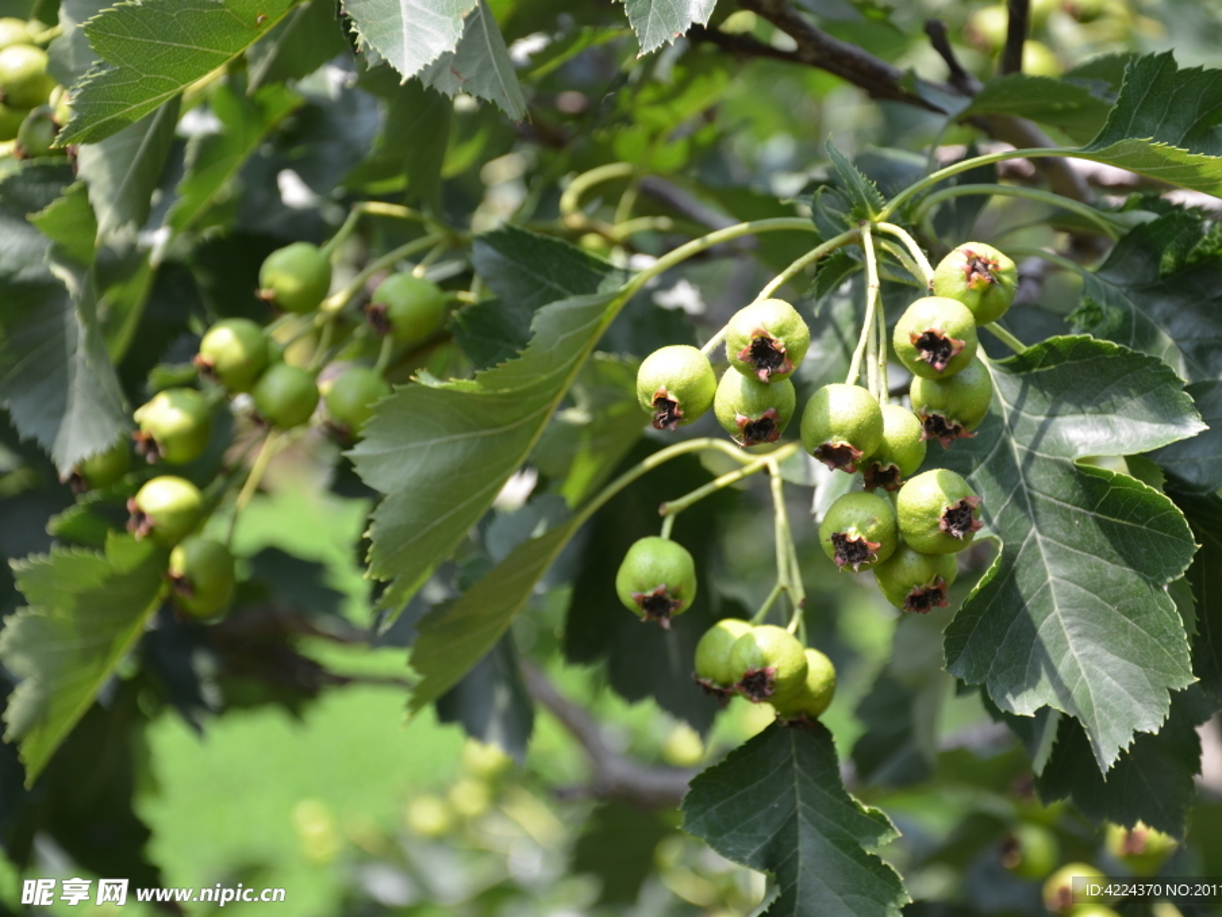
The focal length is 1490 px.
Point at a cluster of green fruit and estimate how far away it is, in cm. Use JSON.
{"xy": [837, 442], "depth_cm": 20.8}
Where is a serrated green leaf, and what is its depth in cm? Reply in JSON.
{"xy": [1079, 541], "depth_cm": 22.3}
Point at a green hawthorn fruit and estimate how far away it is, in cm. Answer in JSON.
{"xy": [656, 579], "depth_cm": 24.4}
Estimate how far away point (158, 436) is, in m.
0.29
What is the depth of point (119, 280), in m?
0.31
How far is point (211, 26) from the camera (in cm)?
23.4
